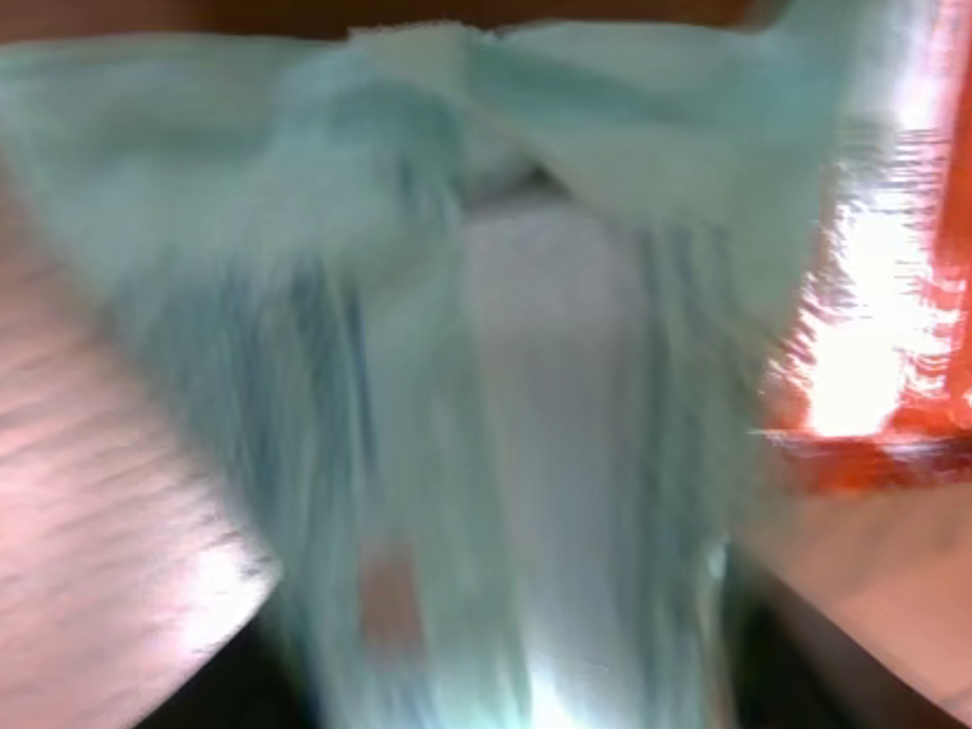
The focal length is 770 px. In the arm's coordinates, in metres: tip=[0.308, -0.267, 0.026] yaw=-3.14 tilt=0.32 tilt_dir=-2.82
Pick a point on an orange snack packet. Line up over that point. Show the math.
Orange snack packet: at (907, 373)
Where the gripper would land: (441, 475)
Gap right in the image ≈ 0.080 m
Gap up in the image ≈ 0.016 m
Image right, in the arm's axes = (cos(yaw), sin(yaw)) = (cos(-3.14), sin(-3.14)) = (-1.000, -0.002)
Image up, in the arm's axes = (-sin(yaw), cos(yaw)) = (0.002, -1.000)
Move = gap right · image right + gap up · image up = 0.080 · (-1.000, -0.002) + 0.016 · (0.002, -1.000) = (-0.080, -0.016) m
New position = tip + move = (0.308, -0.267) + (-0.080, -0.016) = (0.228, -0.283) m
Length of the move = √((-0.080)² + (-0.016)²) = 0.082 m
Lined up before the move (within 0.02 m)? 0.082 ≥ 0.02, so no
